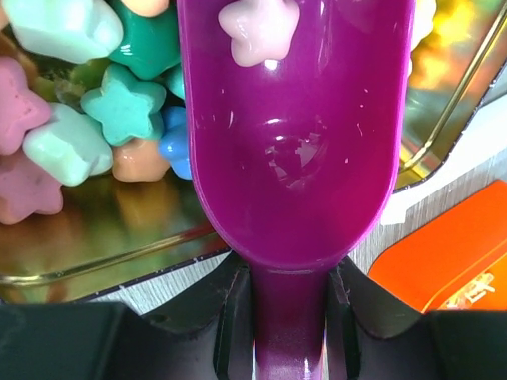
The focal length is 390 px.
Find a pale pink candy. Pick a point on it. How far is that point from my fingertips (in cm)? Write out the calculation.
Where the fingertips would meet: pixel (291, 248), depth ≈ 14.9 cm
Pale pink candy: pixel (260, 22), depth ≈ 10.3 cm
Forward = object depth − fingertip depth = 10.3 − 14.9 = -4.6 cm
Right of the fingertips ≈ -0.7 cm
Down from the fingertips ≈ -6.5 cm
Straight-line distance = √(forward² + right² + down²) = √((-4.6)² + (-0.7)² + (-6.5)²) = 8.0 cm
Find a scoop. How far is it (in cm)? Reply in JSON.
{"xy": [293, 136], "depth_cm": 12.9}
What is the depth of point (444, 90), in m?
0.170
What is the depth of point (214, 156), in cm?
11.6
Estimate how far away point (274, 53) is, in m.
0.113
